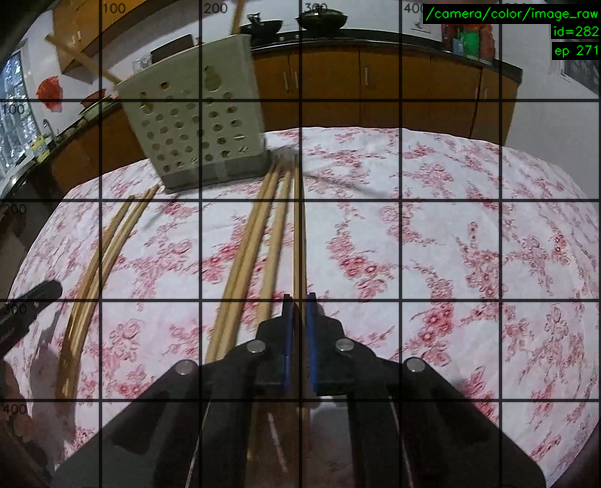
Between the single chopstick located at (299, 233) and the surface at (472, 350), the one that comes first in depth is the surface at (472, 350).
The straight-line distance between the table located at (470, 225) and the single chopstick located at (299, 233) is 5.8 inches.
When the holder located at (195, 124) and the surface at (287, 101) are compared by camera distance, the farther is the surface at (287, 101).
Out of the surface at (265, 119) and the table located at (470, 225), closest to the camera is the table located at (470, 225).
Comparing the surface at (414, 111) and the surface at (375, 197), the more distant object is the surface at (414, 111).
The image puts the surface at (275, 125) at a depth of 49.8 inches.
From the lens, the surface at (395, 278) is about 5.4 inches away.
